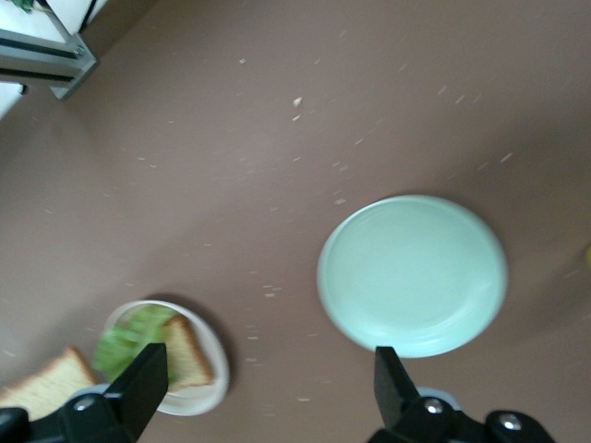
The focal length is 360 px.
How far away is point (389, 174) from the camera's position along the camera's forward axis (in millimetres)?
397

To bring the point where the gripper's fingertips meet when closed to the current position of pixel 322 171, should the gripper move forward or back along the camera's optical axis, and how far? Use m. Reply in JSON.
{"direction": "forward", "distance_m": 0.250}

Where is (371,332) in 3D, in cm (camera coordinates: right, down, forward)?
(9.1, 13.6, 44.1)

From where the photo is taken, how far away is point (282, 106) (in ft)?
1.323

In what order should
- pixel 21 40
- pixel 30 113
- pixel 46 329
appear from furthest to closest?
pixel 46 329, pixel 30 113, pixel 21 40

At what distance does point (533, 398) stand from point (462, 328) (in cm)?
13.8

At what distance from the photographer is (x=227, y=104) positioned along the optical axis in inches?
16.44

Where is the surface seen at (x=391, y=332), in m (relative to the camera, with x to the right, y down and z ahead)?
(0.116, 0.136, 0.441)

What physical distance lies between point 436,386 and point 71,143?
586mm

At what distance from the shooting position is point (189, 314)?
0.496 m

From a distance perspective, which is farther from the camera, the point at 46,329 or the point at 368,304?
the point at 46,329

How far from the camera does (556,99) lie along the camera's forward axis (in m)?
0.340

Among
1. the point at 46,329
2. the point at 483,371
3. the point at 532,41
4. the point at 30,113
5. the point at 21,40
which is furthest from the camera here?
the point at 46,329

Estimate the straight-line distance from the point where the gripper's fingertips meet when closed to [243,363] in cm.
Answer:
39.5

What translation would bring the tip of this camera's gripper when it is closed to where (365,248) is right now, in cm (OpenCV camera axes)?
(9.0, -3.0, 25.5)

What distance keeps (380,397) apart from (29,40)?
1.603 feet

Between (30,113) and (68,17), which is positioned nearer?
(68,17)

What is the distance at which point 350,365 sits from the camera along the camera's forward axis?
1.580ft

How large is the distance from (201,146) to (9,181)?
1.071ft

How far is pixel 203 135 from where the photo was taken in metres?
0.436

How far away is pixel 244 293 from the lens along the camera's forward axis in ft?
1.601

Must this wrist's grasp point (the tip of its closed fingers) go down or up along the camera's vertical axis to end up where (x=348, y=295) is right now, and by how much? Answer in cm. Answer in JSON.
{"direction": "down", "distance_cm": 2.9}

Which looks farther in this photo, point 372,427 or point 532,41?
point 372,427

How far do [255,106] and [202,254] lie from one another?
20.8 centimetres

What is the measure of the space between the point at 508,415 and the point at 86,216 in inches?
21.94

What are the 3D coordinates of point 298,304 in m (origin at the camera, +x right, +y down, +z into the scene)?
(0.001, 0.107, 0.472)

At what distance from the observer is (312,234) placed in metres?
0.439
